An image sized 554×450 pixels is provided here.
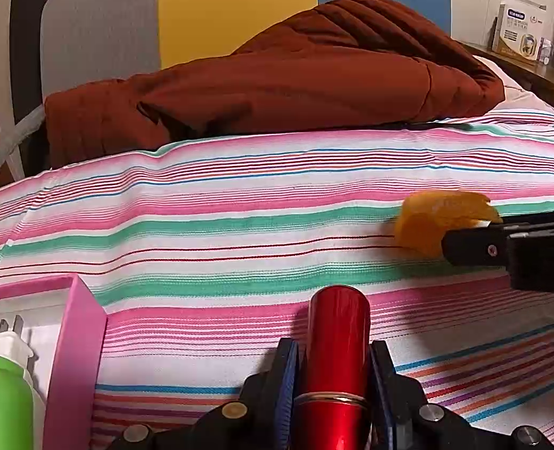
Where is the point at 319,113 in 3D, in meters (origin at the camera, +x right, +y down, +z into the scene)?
(0.033, -0.096, 0.266)

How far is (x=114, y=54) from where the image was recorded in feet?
2.144

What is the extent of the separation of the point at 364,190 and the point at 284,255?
0.075m

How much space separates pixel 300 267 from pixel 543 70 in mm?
1093

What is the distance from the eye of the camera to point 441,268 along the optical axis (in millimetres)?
152

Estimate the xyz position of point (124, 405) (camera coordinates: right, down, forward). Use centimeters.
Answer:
(-6.4, 6.8, 10.5)

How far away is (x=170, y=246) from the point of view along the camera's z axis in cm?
17.4

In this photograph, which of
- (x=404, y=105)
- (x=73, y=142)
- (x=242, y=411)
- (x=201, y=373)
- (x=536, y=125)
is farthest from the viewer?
(x=536, y=125)

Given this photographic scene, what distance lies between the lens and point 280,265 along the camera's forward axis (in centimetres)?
15.8

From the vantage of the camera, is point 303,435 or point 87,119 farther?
point 87,119

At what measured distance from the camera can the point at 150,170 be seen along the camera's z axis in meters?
0.247

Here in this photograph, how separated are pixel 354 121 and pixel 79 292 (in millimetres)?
244

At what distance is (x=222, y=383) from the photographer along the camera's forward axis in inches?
4.43

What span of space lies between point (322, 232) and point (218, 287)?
0.063m

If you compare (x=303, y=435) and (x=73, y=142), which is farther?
(x=73, y=142)

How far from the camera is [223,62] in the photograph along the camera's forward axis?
12.36 inches

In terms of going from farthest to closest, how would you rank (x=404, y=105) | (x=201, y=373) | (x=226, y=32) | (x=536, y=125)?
(x=226, y=32) > (x=536, y=125) > (x=404, y=105) > (x=201, y=373)

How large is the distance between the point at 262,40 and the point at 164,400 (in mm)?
496

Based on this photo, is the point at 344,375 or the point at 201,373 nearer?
the point at 344,375

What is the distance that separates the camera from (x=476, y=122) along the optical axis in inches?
11.79

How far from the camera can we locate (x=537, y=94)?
60.7cm

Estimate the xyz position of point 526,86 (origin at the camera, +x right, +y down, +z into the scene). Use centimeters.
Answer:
(64.2, -40.6, 63.3)

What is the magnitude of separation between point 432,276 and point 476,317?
31mm
